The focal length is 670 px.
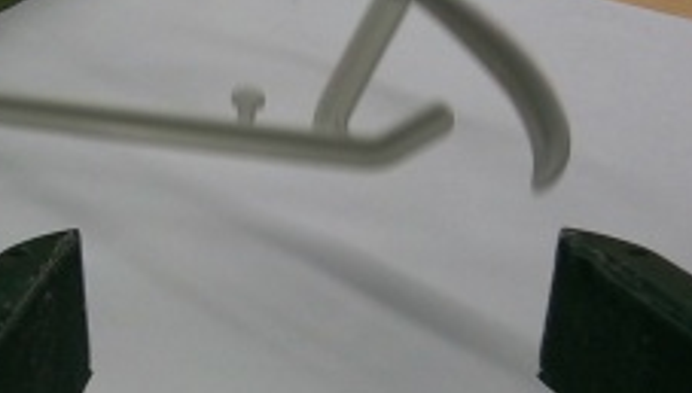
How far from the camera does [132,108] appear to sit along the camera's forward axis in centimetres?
33.5

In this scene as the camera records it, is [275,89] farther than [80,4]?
No

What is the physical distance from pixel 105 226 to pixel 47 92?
12.4 centimetres

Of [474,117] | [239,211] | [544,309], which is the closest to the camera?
[544,309]

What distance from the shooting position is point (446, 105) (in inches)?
13.58

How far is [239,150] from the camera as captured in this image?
1.040ft

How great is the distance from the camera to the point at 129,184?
1.027 ft

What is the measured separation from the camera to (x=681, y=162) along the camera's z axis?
1.050 ft

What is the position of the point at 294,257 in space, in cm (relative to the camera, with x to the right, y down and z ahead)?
(-2.3, 2.6, 28.0)

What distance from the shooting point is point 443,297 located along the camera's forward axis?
26.6cm

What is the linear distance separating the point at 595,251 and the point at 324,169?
0.228 meters

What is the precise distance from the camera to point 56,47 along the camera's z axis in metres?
0.405

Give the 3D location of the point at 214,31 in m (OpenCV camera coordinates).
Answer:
(-0.082, -0.102, 0.411)

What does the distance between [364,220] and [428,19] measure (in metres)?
0.170

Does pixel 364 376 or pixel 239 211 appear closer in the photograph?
pixel 364 376

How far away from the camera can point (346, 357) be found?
24.5 cm

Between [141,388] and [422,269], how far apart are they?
12.0 cm
